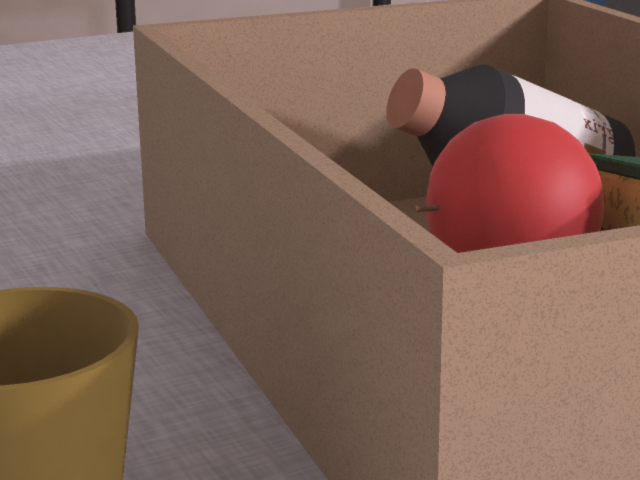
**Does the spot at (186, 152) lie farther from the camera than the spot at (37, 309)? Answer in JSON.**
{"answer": true}

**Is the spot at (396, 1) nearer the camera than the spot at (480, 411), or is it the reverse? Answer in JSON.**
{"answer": "spot at (480, 411)"}

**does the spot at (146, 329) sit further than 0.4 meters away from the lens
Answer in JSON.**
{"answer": true}

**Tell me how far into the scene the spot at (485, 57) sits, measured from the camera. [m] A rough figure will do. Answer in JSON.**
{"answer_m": 0.77}

